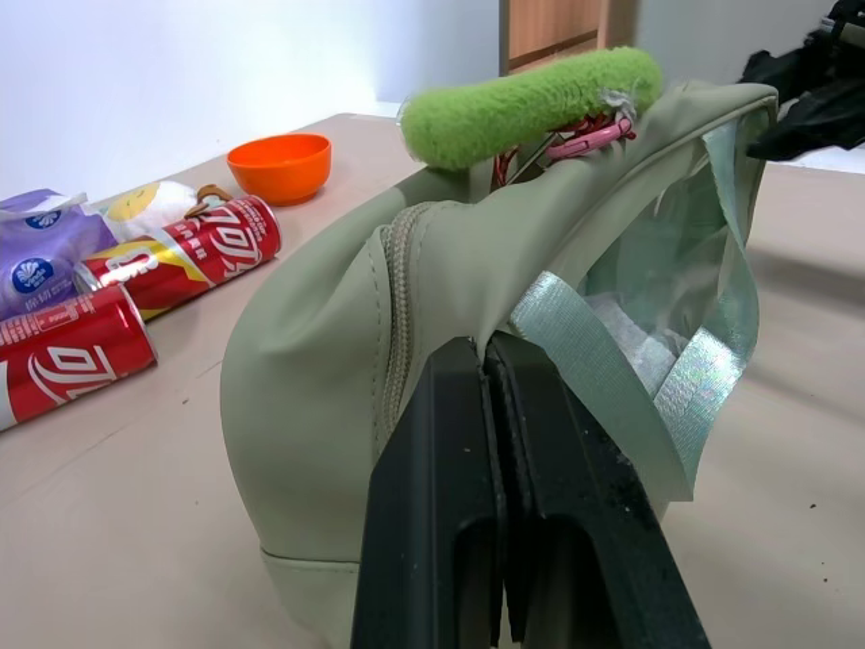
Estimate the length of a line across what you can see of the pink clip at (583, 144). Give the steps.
Physical size ≈ 2.4 cm
Opposite edges: (551, 157), (631, 125)
Apparent size = sqrt((631 - 551)^2 + (157 - 125)^2) = 86 px
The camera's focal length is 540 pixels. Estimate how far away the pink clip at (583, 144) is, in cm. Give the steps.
Depth = focal length * physical size / apparent size = 540 * 2.4 / 86 = 15.1 cm
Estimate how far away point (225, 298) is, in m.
0.414
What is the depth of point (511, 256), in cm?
11.4
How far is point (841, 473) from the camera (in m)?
0.244
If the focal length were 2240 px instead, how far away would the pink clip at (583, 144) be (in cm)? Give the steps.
Depth = focal length * physical size / apparent size = 2240 * 2.4 / 86 = 62.5 cm
